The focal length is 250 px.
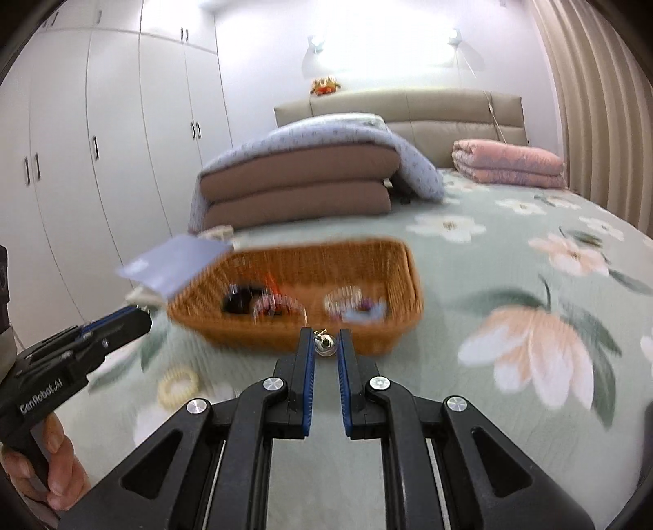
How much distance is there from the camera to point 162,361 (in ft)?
0.89

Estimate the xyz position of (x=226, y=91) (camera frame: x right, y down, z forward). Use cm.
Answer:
(-87.6, -159.8, 166.9)

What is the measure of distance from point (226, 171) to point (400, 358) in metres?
0.72

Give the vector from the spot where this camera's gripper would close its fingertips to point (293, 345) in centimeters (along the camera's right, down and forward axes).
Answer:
(-3.3, 3.7, 11.2)

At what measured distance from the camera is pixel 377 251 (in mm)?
345

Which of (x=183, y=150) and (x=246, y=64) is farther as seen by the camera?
(x=246, y=64)

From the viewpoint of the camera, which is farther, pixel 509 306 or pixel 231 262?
pixel 231 262

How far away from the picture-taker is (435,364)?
0.21 m

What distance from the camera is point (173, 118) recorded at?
120.8 cm

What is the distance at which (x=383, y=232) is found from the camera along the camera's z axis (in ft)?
1.81

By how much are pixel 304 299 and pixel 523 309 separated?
297mm

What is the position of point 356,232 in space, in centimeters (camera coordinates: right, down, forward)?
(7.1, -9.0, 57.5)

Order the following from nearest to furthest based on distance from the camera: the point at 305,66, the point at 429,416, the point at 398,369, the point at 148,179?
the point at 429,416 → the point at 398,369 → the point at 148,179 → the point at 305,66

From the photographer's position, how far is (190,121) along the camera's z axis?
136.5cm

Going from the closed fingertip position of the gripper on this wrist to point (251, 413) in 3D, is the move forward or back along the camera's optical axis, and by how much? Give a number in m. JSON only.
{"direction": "back", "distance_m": 0.066}

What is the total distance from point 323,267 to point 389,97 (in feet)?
5.20

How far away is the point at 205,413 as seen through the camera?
6.0 cm

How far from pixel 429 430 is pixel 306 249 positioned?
32.3 cm

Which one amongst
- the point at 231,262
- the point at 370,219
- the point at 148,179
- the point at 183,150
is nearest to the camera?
the point at 231,262

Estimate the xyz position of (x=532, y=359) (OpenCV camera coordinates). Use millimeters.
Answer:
(212, 90, 180)

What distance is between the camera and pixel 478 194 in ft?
2.59

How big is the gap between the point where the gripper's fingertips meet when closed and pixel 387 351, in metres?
0.13

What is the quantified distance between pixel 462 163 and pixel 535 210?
2.470ft

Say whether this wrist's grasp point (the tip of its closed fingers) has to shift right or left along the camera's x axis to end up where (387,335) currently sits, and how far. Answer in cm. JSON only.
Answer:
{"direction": "right", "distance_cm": 5.0}

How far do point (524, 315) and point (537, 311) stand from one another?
0.03 m

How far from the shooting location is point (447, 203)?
2.325 ft
